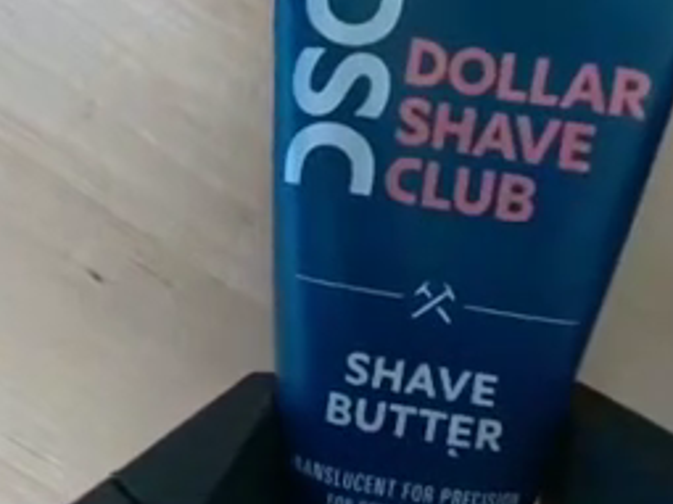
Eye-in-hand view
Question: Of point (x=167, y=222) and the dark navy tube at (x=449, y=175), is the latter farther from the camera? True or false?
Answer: False.

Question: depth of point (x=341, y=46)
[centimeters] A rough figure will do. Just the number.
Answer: 8

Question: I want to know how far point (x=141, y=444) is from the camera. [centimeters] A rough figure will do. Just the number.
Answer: 12

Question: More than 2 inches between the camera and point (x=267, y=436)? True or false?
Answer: True.

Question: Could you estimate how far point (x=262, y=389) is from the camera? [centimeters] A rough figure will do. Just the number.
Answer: 10

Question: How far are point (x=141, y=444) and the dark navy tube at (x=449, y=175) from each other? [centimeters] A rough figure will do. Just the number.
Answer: 7

